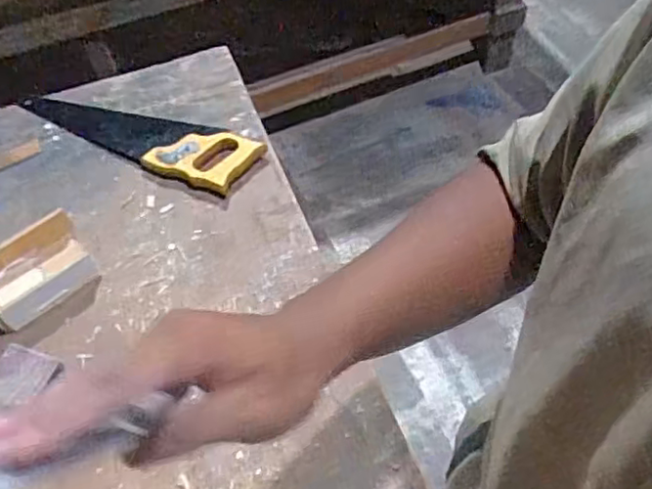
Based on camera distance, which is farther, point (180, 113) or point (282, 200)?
point (180, 113)

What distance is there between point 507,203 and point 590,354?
14.7cm

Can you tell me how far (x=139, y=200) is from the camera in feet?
2.869

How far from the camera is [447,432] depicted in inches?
56.03

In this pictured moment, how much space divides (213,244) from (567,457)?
58.3 centimetres

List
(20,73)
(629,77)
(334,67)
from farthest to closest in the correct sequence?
(334,67) > (20,73) > (629,77)

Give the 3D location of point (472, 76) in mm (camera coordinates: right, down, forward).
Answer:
(458, -524, 2002)

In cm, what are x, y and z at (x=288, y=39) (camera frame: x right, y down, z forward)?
(-9.9, -54.9, 172.9)

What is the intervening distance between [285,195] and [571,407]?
590 mm

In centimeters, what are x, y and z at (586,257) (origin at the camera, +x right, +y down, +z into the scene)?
(12.7, 0.6, 31.0)

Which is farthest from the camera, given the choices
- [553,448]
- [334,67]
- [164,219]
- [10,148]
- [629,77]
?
[334,67]

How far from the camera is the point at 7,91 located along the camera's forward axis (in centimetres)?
153.5

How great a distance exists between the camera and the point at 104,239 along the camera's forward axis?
84.3 centimetres

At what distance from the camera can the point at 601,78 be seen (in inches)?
13.05

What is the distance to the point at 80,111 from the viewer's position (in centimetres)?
97.7

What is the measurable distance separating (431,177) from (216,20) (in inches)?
29.96

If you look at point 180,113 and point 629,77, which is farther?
point 180,113

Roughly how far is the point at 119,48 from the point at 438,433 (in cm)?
115.7

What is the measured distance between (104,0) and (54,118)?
1.820 feet

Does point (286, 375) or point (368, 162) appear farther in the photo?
point (368, 162)

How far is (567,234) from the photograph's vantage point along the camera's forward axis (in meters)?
0.340

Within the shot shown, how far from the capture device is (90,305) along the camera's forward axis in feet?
2.573

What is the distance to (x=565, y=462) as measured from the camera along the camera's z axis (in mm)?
324
